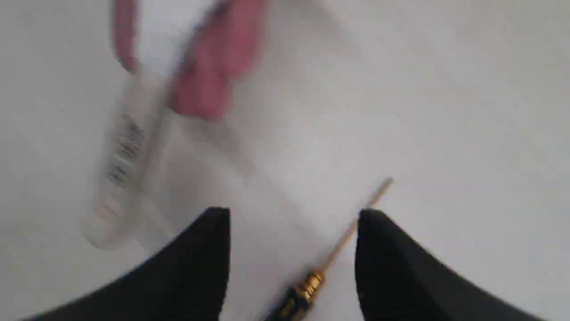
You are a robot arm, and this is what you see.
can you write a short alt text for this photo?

a dark two-fingered gripper hovers over a pale surface with a few blurry objects on it.

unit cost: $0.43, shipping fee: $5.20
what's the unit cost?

it's $0.43

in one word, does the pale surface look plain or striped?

plain

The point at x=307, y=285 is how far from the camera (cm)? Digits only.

26.6

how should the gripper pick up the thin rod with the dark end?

gently, by its thicker dark end

